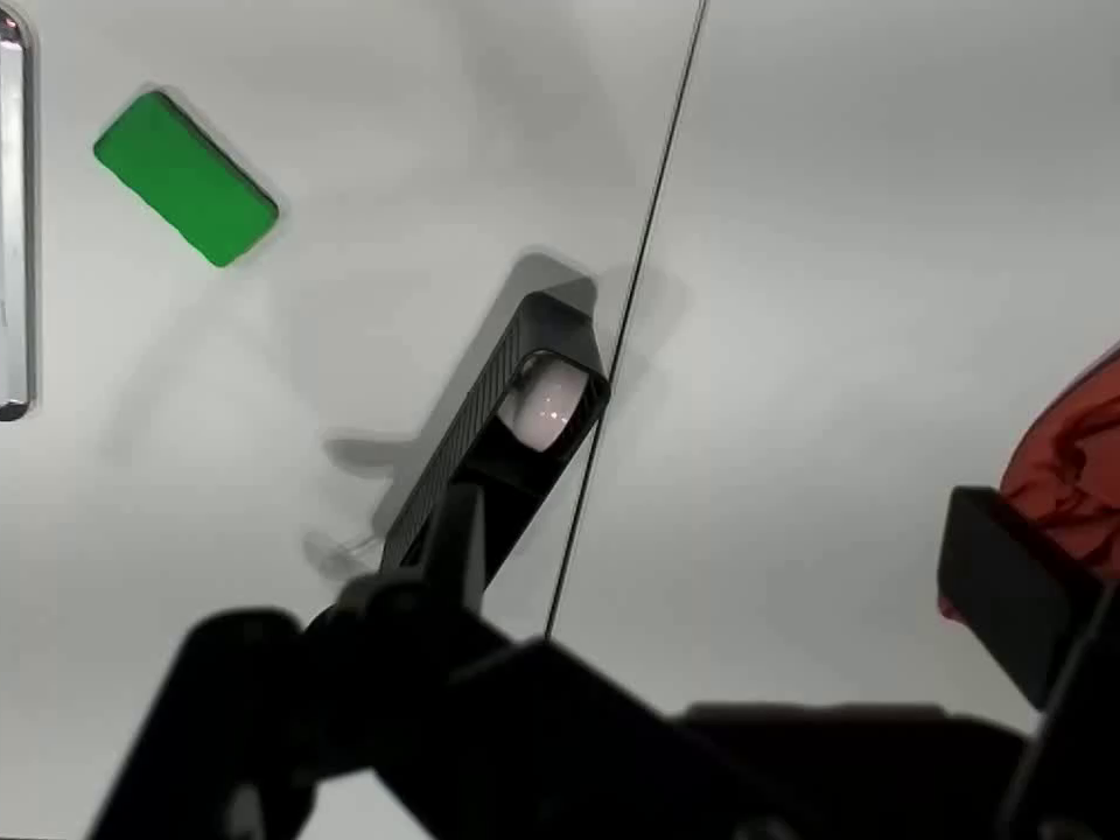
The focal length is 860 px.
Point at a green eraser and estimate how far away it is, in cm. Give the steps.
Pixel: (155, 149)
Opposite edges: (157, 211), (218, 149)
Apparent span = sqrt((218 - 157)**2 + (211 - 149)**2) = 87 px
Physical span ~ 5.7 cm
Depth = focal length * physical span / apparent span = 860 * 5.7 / 87 = 56.3 cm
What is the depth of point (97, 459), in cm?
65.4
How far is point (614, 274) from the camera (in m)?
0.61
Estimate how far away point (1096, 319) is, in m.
0.66
